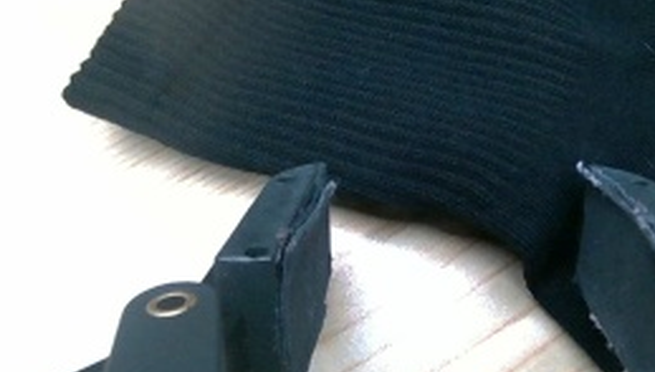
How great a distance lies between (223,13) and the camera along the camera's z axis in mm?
126

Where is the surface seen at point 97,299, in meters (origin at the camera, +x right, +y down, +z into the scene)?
(-0.045, 0.023, 0.116)

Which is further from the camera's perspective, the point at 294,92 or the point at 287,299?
the point at 294,92

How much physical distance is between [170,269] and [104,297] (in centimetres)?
1.3

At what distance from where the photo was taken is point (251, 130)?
0.11 meters

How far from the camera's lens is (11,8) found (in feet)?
0.53

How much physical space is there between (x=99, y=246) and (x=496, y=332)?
0.273ft

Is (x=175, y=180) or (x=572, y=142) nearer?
(x=572, y=142)

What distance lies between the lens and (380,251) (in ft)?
0.37

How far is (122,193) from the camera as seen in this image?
0.13 meters

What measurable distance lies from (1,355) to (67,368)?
0.01 m

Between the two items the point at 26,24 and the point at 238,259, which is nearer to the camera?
the point at 238,259

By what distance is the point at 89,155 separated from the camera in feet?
0.44

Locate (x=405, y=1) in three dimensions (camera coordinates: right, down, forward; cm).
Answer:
(1.7, -4.0, 11.7)

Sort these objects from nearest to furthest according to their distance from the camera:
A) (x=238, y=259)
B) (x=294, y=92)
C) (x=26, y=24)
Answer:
(x=238, y=259) → (x=294, y=92) → (x=26, y=24)

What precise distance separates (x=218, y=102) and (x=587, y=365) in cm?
8.8

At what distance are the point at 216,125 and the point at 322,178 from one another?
2.9 cm

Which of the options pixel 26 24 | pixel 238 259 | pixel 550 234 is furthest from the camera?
pixel 26 24

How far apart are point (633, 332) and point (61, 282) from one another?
107mm

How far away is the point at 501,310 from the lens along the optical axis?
0.10 m

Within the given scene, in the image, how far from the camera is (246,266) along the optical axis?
0.07 metres

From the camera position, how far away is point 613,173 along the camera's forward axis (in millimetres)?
87

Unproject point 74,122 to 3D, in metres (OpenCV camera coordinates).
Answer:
(-0.057, -0.015, 0.135)
